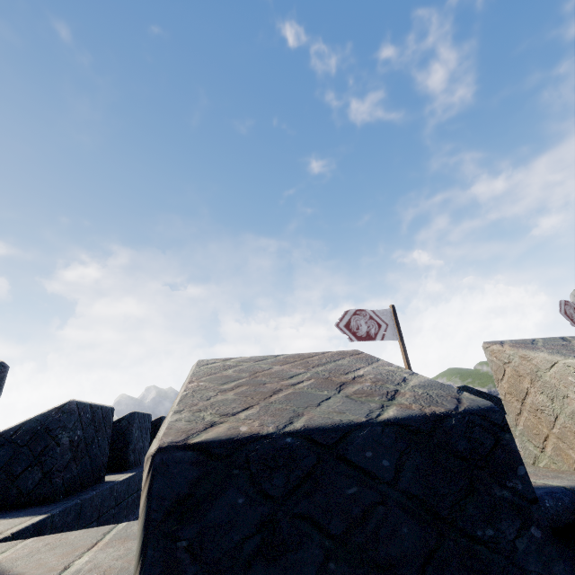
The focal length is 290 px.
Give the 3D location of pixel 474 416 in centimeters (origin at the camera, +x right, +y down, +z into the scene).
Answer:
(73, 50, 112)

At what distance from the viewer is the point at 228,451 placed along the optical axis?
0.92 metres

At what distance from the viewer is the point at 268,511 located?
0.87 metres

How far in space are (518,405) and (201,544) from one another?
262cm

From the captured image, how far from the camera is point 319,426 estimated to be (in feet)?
3.37

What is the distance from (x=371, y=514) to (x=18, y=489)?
3.78 metres

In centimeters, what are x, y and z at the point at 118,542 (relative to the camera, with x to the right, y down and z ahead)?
(-93, 140, 158)

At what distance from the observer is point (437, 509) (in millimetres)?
953

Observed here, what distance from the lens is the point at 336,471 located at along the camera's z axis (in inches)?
37.4

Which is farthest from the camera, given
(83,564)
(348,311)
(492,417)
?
(348,311)

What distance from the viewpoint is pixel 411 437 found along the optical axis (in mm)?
1038

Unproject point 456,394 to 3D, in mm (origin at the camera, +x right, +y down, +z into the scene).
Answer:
(762, 483, 1293)

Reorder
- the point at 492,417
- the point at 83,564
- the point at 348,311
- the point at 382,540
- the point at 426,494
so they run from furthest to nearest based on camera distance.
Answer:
1. the point at 348,311
2. the point at 83,564
3. the point at 492,417
4. the point at 426,494
5. the point at 382,540

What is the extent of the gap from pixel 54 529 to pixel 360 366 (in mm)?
2987

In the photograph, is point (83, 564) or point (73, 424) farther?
point (73, 424)

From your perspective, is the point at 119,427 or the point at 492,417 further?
the point at 119,427

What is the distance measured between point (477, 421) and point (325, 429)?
603mm

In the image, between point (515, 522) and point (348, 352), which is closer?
point (515, 522)

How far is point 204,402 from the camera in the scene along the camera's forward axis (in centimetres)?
128

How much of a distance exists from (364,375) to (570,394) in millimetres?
1560

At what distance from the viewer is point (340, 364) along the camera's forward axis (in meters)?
1.92

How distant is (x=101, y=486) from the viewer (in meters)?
3.62

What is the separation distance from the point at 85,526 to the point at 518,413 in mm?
4296
